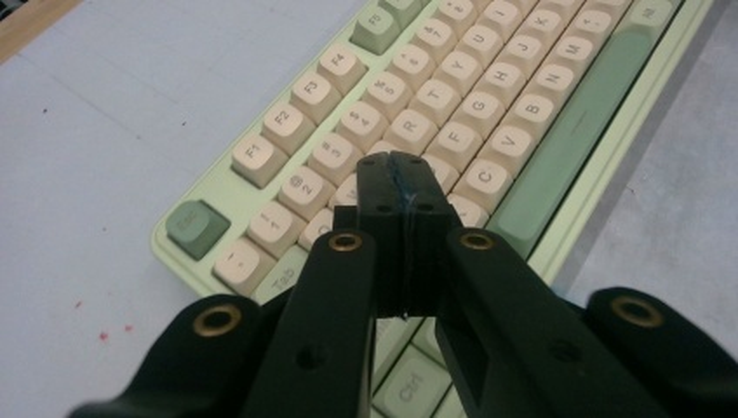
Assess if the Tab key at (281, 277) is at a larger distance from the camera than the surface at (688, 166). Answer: No
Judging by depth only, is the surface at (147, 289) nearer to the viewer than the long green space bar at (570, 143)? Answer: No
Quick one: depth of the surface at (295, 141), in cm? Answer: It's about 16.0 centimeters away.
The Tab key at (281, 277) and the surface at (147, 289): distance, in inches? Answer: 3.4 inches or so.
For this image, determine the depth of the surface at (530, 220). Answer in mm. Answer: Maybe 136 millimeters.
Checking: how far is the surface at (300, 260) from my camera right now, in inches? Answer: Its depth is about 5.5 inches.
